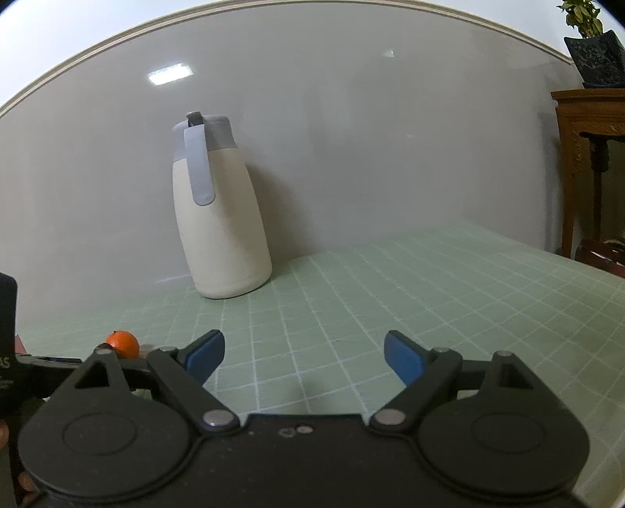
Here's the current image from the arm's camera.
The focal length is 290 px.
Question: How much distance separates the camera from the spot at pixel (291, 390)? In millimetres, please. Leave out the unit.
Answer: 209

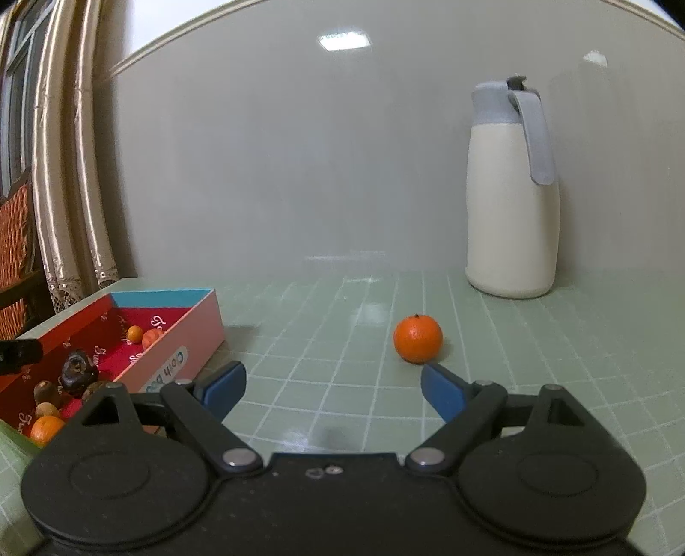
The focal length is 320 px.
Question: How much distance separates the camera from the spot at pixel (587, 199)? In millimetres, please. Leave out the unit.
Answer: 367

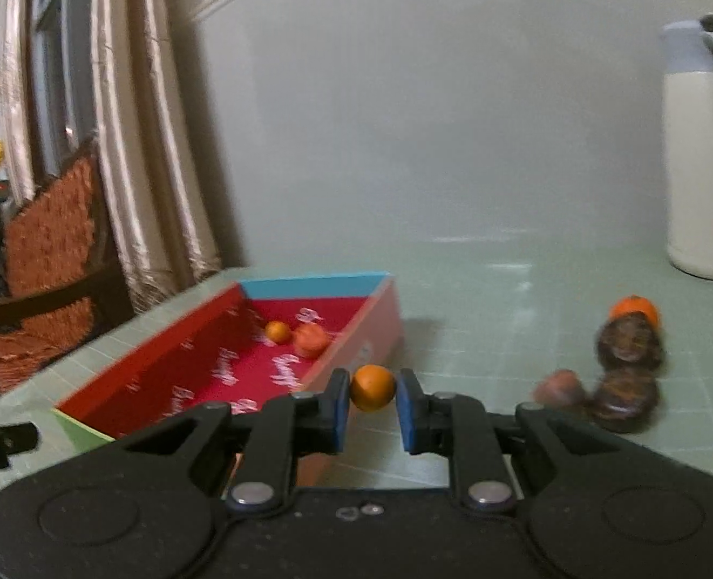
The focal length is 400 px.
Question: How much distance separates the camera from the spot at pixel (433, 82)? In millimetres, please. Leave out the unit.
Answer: 479

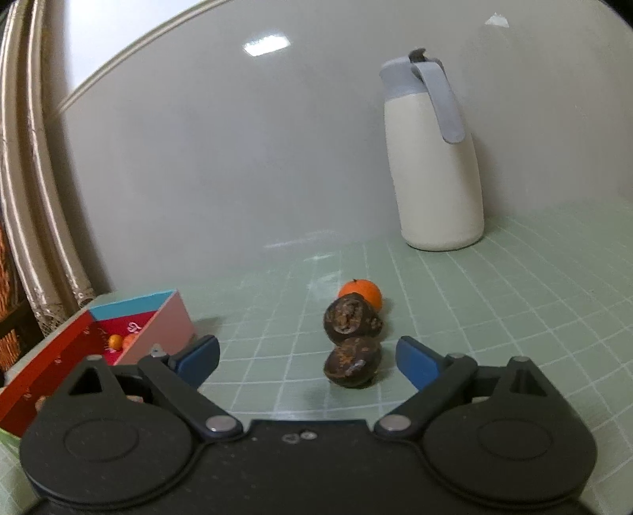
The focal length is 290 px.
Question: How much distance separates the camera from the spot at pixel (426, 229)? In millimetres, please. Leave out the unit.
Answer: 357

